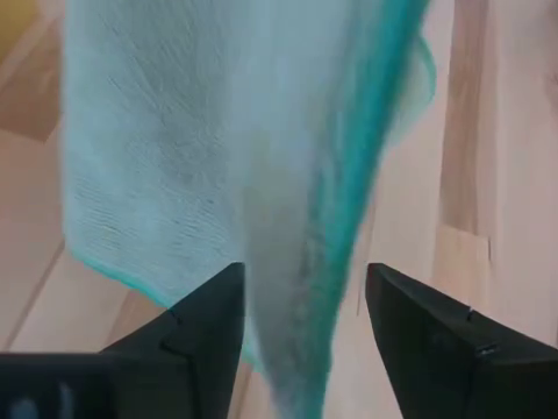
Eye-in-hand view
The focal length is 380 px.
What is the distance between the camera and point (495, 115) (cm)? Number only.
31.3
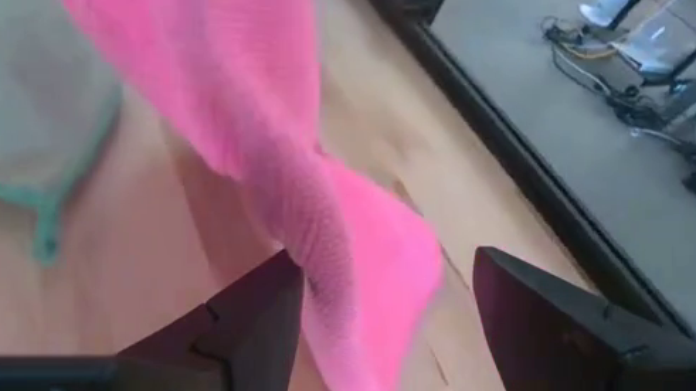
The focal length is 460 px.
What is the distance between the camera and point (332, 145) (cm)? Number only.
29.4
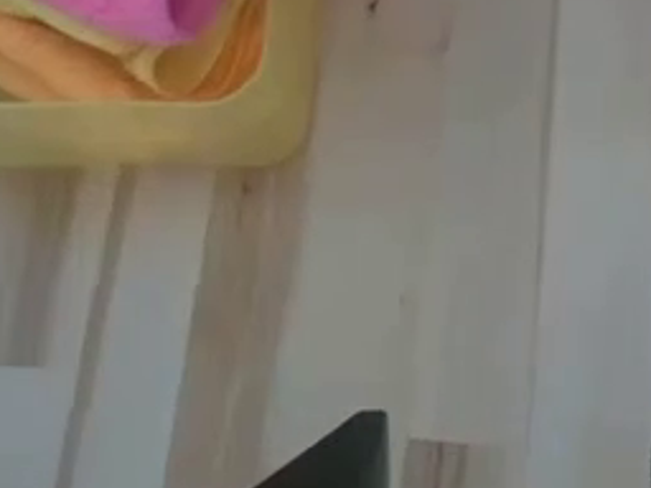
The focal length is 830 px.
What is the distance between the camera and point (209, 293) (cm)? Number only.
33.1
